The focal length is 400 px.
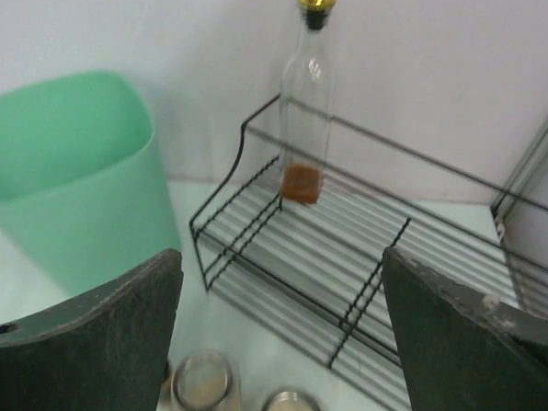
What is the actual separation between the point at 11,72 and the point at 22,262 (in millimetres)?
302

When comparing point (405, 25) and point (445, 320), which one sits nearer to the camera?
point (445, 320)

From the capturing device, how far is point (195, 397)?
416 millimetres

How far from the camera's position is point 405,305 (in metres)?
0.120

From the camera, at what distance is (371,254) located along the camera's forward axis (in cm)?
64.8

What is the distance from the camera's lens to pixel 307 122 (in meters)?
0.439

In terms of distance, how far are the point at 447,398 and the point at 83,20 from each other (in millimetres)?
623

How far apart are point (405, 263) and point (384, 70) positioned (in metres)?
0.500

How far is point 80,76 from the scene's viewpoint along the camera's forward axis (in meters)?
0.533

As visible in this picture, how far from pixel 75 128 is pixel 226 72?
23.4 centimetres

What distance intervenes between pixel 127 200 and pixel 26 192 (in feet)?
0.729

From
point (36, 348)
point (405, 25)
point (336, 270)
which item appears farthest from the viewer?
point (336, 270)

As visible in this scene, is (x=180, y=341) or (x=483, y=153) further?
(x=483, y=153)

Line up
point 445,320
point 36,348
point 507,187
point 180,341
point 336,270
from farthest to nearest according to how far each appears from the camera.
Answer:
point 507,187, point 336,270, point 180,341, point 445,320, point 36,348

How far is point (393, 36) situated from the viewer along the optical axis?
52.0 centimetres

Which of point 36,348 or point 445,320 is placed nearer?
point 36,348

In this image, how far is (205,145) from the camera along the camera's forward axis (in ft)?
2.297

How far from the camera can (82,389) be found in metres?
0.075

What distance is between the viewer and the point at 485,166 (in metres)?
0.675

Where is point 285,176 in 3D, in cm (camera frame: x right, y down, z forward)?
(1.6, -3.9, 52.2)

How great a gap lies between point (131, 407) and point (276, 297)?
0.510 meters

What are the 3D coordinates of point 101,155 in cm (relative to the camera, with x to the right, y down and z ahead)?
(-27.0, -7.8, 62.4)

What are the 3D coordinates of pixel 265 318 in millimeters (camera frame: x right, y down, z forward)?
(-12, 166, 580)
